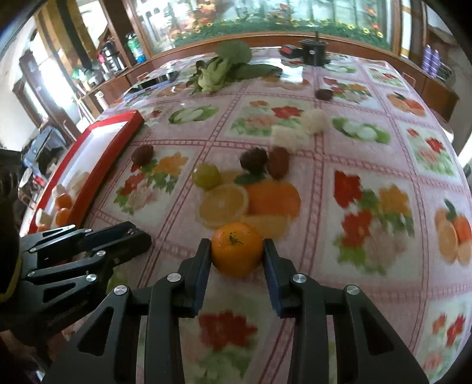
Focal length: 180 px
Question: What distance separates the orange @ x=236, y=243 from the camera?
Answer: 10.2 cm.

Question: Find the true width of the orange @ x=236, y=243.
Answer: 3.1 cm.

